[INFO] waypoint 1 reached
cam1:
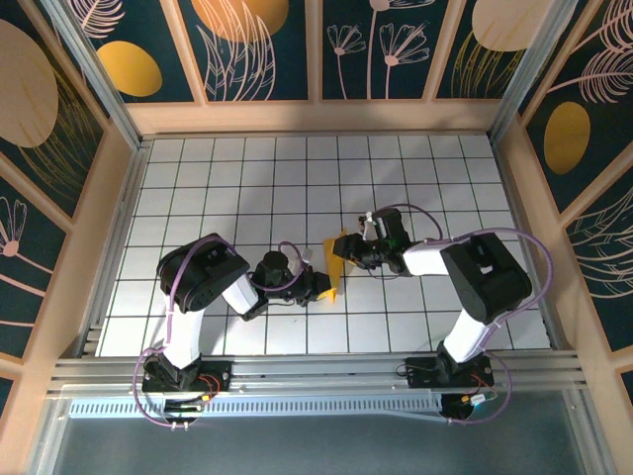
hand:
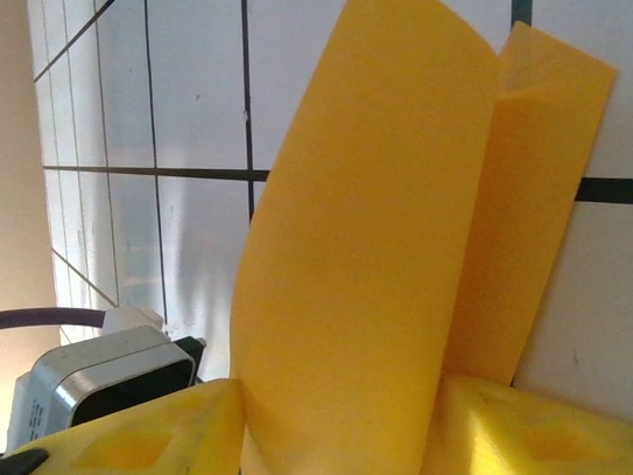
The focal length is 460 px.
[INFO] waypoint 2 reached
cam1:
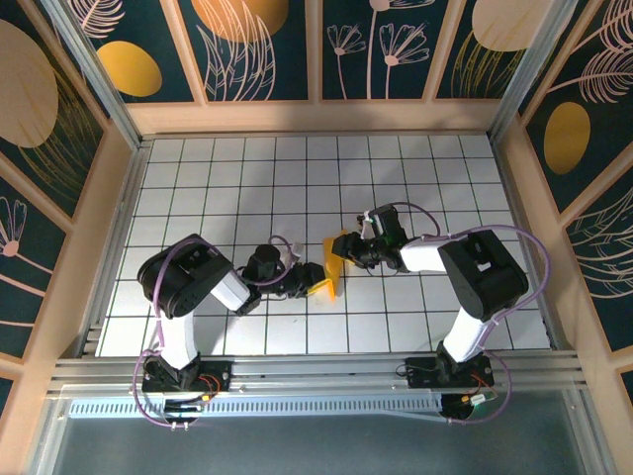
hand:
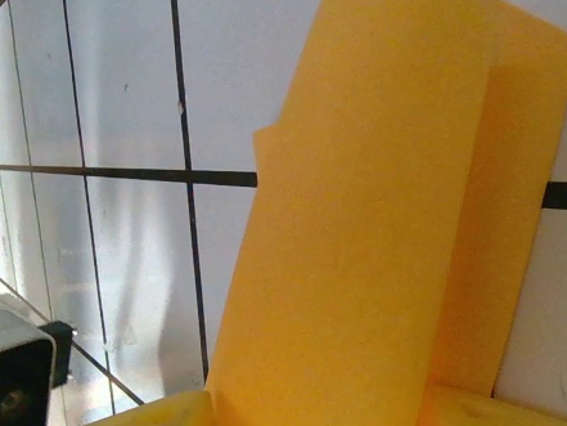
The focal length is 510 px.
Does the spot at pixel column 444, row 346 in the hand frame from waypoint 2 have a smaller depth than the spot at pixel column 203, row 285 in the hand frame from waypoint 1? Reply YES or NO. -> YES.
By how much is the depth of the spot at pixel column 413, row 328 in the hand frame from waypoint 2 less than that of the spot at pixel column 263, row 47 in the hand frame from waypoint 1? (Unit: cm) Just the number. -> 7.0
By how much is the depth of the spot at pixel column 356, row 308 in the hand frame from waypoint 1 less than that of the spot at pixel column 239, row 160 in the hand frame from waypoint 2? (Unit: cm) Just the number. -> 5.3
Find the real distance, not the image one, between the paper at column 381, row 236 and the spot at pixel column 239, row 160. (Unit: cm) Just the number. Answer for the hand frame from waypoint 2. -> 6.7
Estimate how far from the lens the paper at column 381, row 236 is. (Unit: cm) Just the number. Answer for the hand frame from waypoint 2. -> 7.7
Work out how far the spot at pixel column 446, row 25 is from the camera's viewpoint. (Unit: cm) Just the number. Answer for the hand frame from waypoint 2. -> 7.4
